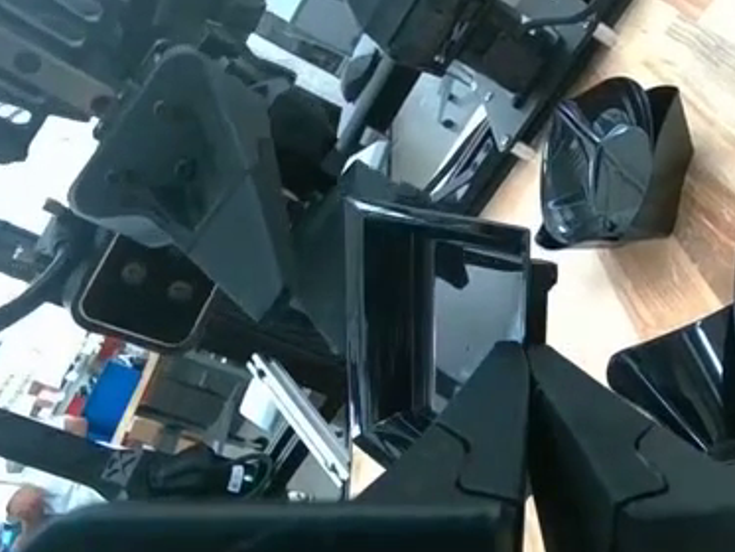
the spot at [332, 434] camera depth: 0.607 m.
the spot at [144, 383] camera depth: 3.305 m.
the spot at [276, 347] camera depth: 0.647 m.
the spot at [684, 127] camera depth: 0.299 m.
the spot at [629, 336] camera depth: 0.300 m.
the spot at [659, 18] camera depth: 0.401 m.
